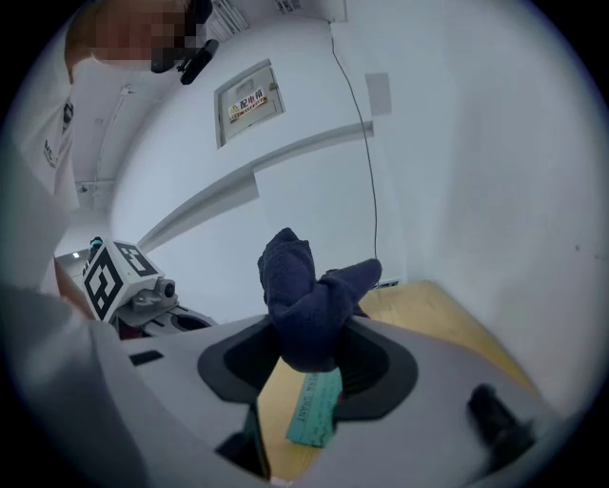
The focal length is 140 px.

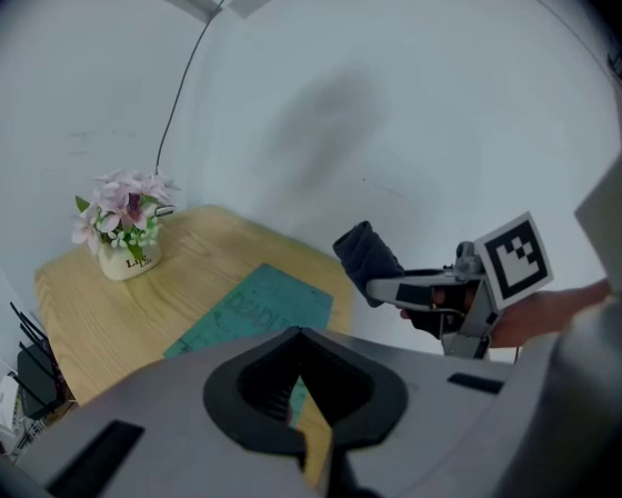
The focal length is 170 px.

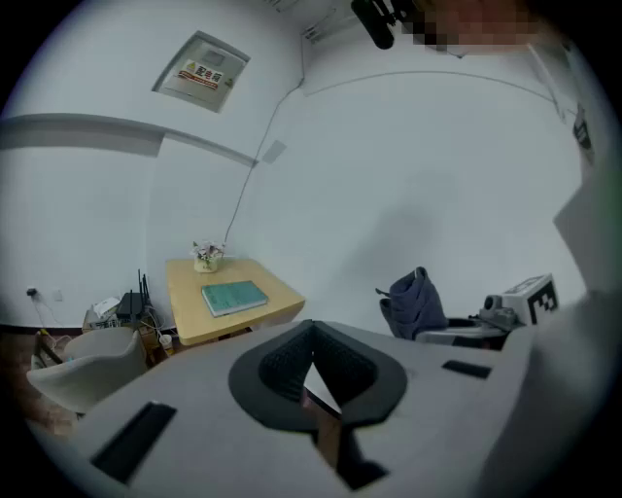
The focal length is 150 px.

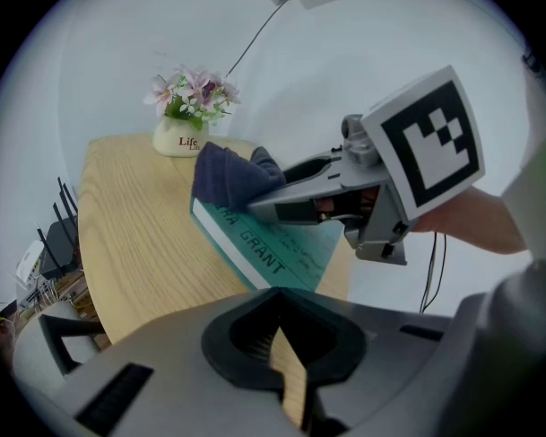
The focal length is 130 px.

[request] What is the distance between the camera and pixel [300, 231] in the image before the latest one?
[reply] 33.0 inches
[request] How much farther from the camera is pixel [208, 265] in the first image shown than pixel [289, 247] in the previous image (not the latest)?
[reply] 6.8 inches
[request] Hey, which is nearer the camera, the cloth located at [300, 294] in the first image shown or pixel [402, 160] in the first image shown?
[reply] the cloth located at [300, 294] in the first image shown
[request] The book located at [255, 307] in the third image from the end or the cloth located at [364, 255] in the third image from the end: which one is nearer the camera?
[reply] the cloth
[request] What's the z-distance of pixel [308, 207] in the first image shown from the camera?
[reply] 27.8 inches
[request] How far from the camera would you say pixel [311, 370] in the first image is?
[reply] 3.4 inches
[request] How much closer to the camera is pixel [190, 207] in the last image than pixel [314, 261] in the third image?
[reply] 24.4 inches
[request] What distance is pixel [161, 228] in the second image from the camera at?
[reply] 14.1 inches
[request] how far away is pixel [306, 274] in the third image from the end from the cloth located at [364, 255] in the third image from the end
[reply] 10.2 inches
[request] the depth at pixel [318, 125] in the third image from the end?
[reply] 16.2 inches
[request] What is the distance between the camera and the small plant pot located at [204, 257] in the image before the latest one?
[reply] 24.7 inches
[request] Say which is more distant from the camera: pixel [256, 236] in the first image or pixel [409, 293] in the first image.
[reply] pixel [256, 236] in the first image
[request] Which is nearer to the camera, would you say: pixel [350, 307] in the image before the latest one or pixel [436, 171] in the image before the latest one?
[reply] pixel [436, 171] in the image before the latest one
